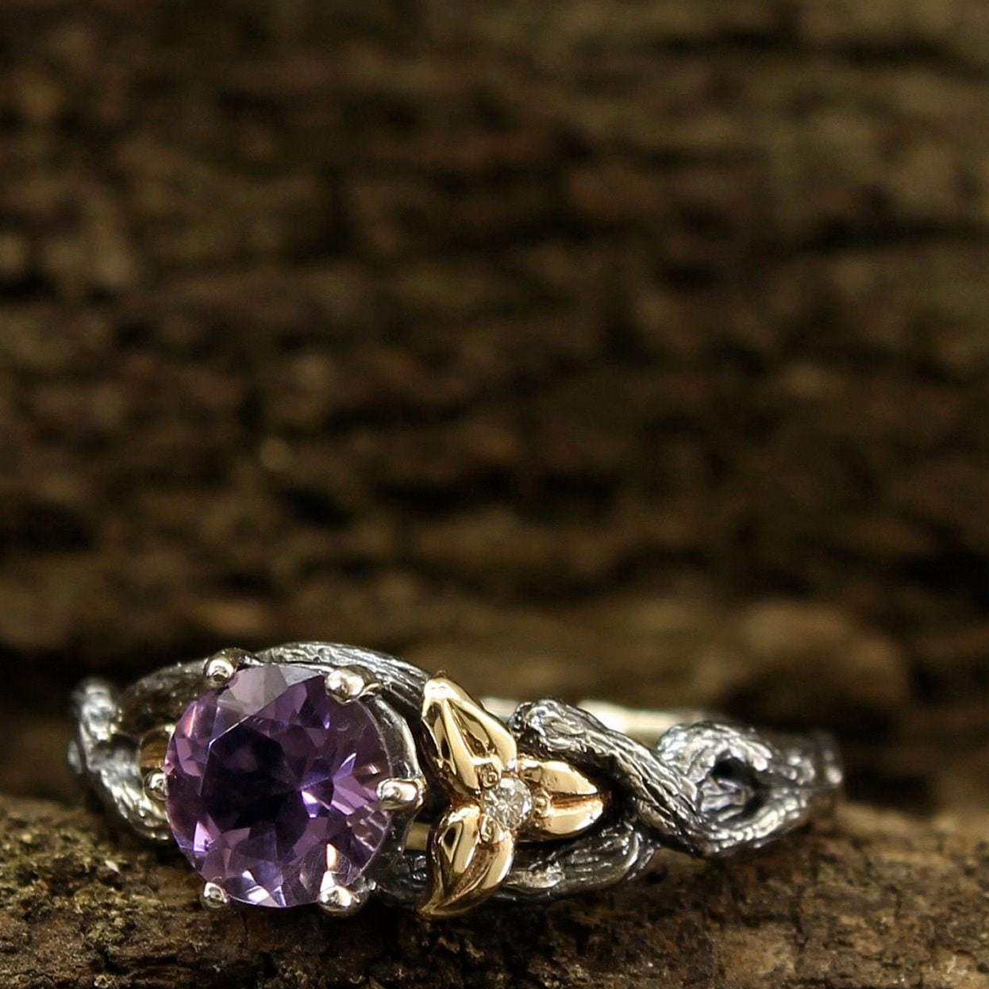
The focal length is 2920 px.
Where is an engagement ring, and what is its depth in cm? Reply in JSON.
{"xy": [419, 779], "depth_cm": 7.9}
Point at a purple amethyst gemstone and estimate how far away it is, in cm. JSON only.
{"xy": [278, 786], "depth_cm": 7.8}
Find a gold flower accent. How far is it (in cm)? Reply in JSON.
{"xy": [490, 798], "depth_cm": 7.8}
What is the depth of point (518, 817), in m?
0.079
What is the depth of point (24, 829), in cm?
8.3
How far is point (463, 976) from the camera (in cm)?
8.0
